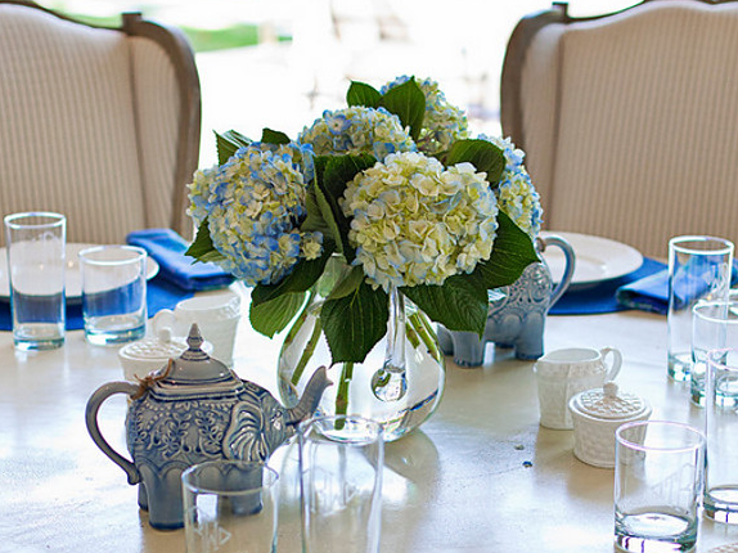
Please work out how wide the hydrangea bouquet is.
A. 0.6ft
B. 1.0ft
B
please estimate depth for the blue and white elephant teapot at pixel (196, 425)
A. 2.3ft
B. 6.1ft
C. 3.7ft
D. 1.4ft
B
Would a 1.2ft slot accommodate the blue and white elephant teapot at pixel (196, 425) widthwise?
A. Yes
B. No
A
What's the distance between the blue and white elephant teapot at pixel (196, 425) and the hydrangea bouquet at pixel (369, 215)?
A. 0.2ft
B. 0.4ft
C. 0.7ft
C
